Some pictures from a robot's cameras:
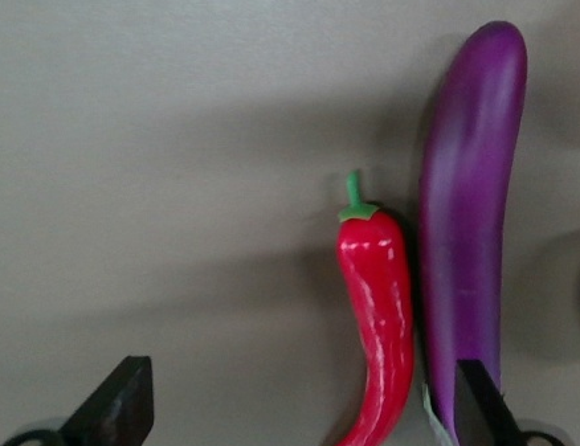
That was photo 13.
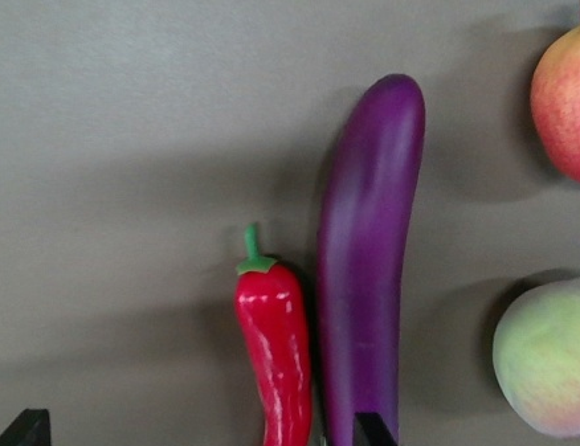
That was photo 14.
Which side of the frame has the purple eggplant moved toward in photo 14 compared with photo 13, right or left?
Left

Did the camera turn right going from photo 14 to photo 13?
No

